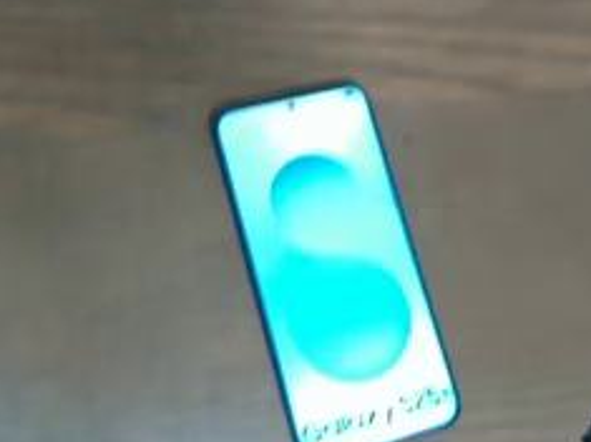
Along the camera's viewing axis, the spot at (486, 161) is 15.9 inches out.
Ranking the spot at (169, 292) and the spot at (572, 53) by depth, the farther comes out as the spot at (572, 53).
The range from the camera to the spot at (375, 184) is 14.8 inches.
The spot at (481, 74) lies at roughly 16.2 inches from the camera.
